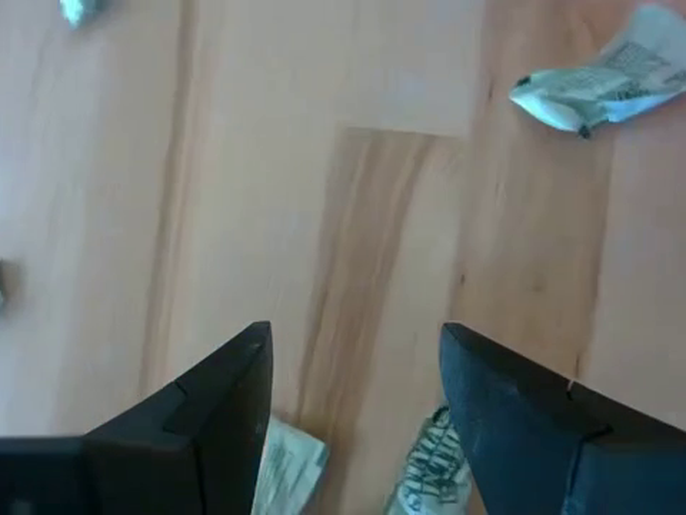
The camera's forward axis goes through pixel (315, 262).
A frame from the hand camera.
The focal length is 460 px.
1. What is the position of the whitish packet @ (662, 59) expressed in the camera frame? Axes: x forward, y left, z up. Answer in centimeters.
[13.4, -10.2, 5.9]
